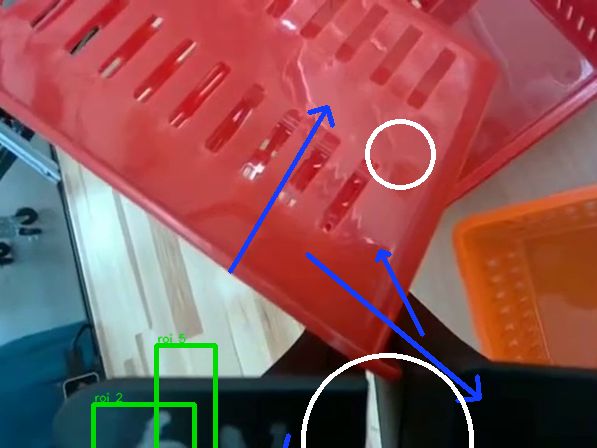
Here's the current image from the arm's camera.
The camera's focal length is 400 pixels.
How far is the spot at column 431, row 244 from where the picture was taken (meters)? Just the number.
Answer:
0.282
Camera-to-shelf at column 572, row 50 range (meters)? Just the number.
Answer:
0.195
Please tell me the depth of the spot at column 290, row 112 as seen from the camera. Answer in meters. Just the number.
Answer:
0.084
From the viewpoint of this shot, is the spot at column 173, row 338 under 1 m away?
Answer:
Yes.
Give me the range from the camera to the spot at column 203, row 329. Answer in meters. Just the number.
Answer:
0.447
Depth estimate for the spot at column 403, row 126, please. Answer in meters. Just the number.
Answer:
0.086
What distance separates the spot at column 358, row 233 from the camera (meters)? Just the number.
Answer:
0.080
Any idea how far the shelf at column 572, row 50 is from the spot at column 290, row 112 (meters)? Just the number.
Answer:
0.189
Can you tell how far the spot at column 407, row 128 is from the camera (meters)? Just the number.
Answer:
0.086
